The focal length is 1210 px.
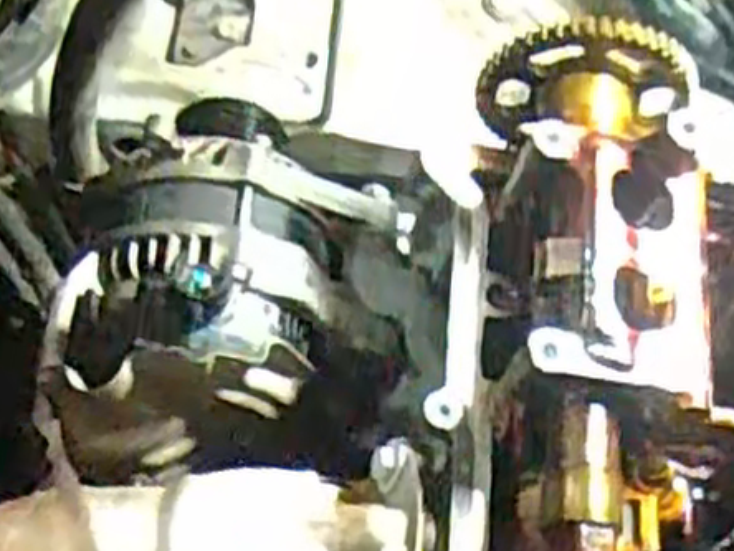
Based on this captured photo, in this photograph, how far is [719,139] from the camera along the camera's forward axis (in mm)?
719

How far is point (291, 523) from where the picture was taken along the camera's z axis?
43.9cm

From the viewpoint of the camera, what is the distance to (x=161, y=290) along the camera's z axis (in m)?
0.527

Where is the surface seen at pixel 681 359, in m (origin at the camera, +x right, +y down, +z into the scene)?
(0.112, 0.030, 0.428)

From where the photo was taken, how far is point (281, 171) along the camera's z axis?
56.7 centimetres

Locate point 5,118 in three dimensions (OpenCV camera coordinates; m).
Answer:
(-0.220, -0.095, 0.742)

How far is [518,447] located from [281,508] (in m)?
0.094

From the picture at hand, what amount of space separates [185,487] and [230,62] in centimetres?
33.9

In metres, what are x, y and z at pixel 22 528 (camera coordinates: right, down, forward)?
(-0.119, 0.088, 0.412)

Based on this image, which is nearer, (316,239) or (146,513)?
(146,513)

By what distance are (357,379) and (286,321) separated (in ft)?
0.155

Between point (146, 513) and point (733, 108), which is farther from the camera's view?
point (733, 108)

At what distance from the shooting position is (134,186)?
1.838ft

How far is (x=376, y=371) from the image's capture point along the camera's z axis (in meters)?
0.561

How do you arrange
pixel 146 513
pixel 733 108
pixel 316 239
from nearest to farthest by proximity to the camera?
pixel 146 513, pixel 316 239, pixel 733 108

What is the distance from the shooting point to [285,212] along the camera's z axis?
1.869 feet

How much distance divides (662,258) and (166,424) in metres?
0.229

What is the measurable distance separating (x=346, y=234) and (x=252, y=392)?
9.7 centimetres

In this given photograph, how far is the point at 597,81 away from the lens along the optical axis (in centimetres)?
48.6

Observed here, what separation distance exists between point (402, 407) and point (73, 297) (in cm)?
16.1

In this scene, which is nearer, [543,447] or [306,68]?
[543,447]

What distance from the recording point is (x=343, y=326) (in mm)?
551

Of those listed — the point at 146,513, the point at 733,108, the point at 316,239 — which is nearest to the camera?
the point at 146,513
